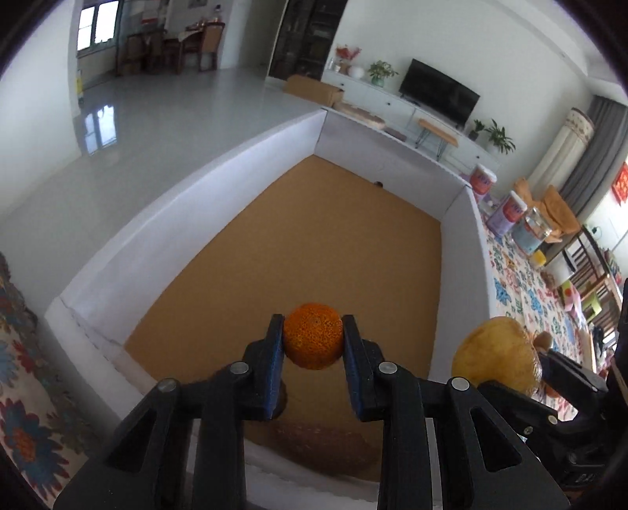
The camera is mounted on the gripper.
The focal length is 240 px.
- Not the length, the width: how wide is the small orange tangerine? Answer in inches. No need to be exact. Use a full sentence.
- The small orange tangerine has a width of 1 in.
